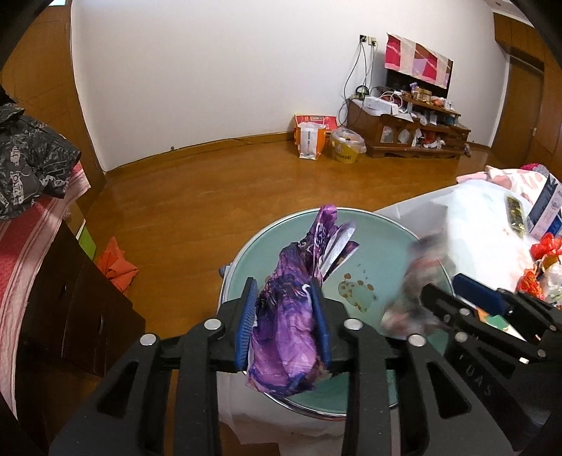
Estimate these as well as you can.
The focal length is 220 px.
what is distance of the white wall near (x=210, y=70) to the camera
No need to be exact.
128 centimetres

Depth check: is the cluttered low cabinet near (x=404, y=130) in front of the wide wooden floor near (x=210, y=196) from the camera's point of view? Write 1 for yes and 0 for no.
0

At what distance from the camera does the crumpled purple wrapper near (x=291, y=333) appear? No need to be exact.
8 centimetres

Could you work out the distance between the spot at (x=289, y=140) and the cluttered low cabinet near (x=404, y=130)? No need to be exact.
104 centimetres

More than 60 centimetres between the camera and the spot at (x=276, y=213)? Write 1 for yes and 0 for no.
1

